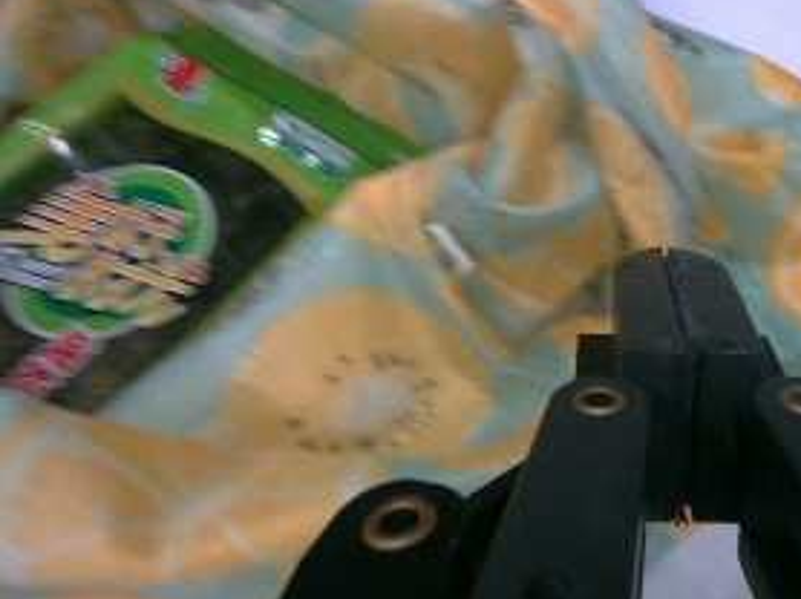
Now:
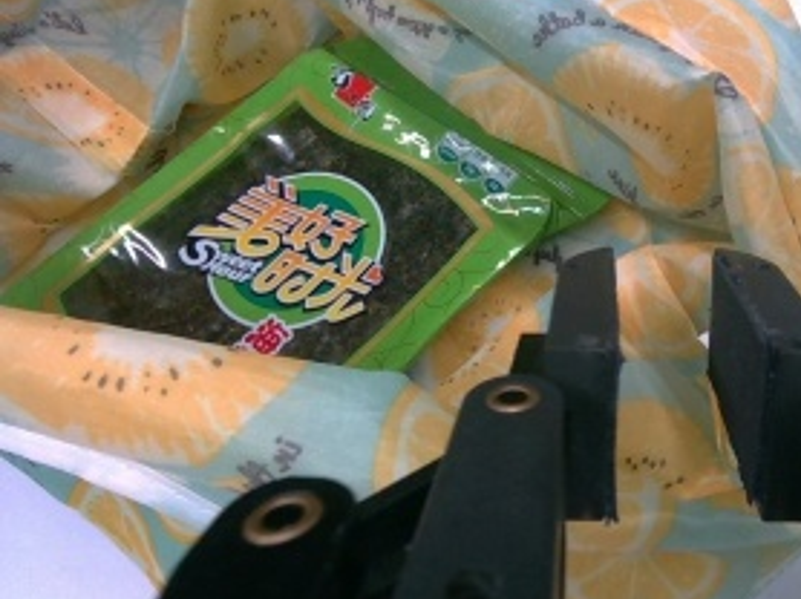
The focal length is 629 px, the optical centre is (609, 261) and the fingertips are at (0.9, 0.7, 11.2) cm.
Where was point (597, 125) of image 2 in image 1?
[408, 78]
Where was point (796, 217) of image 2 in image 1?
[597, 158]
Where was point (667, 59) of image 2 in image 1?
out of view
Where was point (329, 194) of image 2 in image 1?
[151, 188]
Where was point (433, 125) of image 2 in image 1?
[268, 107]
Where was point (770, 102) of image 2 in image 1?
[585, 43]
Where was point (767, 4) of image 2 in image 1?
out of view
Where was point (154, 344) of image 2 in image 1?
out of view
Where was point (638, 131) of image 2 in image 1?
[438, 75]
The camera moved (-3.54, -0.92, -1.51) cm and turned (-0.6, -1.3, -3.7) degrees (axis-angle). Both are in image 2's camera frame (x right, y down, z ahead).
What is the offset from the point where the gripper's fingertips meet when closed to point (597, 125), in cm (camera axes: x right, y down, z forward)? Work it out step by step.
In image 1: (408, 78)
Lens distortion: small
Without the rotation = (408, 78) rotated by (0.6, 1.3, 3.7) degrees = (435, 60)
Disparity in x = 435 − 597 = -162 px
Pixels from centre = 435 − 609 = -174 px
Depth = (focal length × move right − pixels from centre × move ahead) ÷ disparity = (629 × (-3.54) − (-174) × (-1.51)) ÷ (-162) = (-2226.66 − 262.74) ÷ (-162) = -2489.4 ÷ (-162) = 15.4 cm
Right of the camera = (x − centre x) × depth ÷ focal length = (597 − 609) × 15.4 ÷ 629 = -0.3 cm
Down from the camera = (y − centre y) × depth ÷ focal length = (125 − 261) × 15.4 ÷ 629 = -3.3 cm
From the fingertips = (right, down, depth) − fingertips = (-0.3, -3.3, 15.4) − (0.9, 0.7, 11.2) = (-1.2, -4.0, 4.2) cm
Would the fingertips close on that exact spot? no
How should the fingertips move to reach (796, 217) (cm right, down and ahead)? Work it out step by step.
In image 1: (597, 158)
Lens distortion: small
Without the rotation = (597, 158) rotated by (0.6, 1.3, 3.7) degrees = (618, 151)
Disparity in x = 618 − 796 = -178 px
Pixels from centre = 618 − 609 = 9 px
Depth = (focal length × move right − pixels from centre × move ahead) ÷ disparity = (629 × (-3.54) − 9 × (-1.51)) ÷ (-178) = (-2226.66 − (-13.59)) ÷ (-178) = -2213.07 ÷ (-178) = 12.4 cm
Right of the camera = (x − centre x) × depth ÷ focal length = (796 − 609) × 12.4 ÷ 629 = 3.7 cm
Down from the camera = (y − centre y) × depth ÷ focal length = (217 − 261) × 12.4 ÷ 629 = -0.9 cm
From the fingertips = (right, down, depth) − fingertips = (3.7, -0.9, 12.4) − (0.9, 0.7, 11.2) = (2.8, -1.6, 1.2) cm
Would the fingertips close on that exact spot? no
